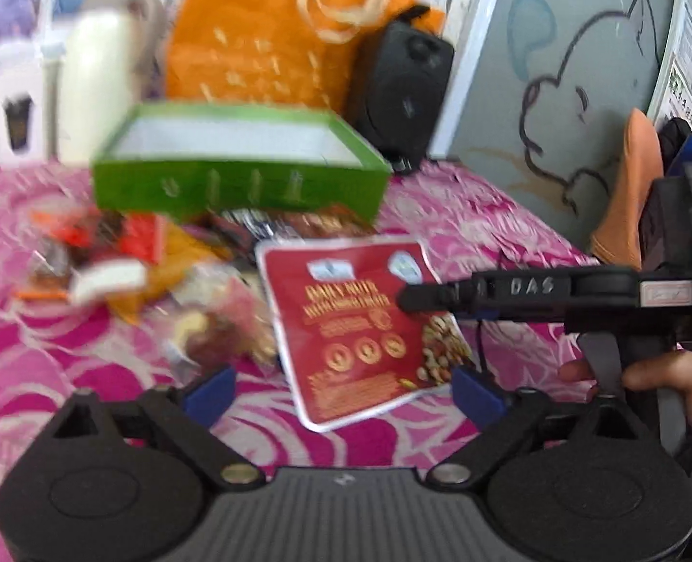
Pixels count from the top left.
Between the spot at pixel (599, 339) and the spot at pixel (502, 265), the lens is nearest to the spot at pixel (599, 339).
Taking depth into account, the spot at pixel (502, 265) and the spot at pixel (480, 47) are 45.6 cm apart.
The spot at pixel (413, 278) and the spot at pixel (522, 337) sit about 11.0 cm from each other.
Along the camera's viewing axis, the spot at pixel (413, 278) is 25.2 cm out.
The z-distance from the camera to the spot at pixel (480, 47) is 54.4 cm.
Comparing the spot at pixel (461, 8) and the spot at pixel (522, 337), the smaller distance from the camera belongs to the spot at pixel (522, 337).
